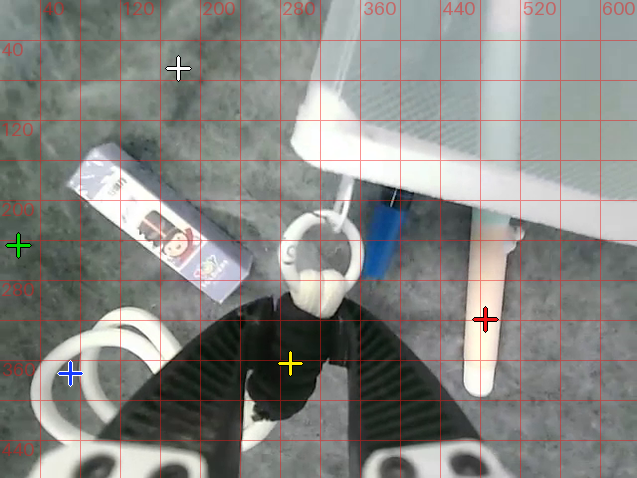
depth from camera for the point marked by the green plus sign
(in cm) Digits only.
16.1

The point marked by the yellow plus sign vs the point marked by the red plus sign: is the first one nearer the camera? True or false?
True.

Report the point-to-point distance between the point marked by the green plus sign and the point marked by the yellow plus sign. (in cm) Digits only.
11.1

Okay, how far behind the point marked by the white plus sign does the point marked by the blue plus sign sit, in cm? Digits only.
4.5

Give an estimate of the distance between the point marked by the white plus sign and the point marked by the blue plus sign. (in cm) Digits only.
13.0

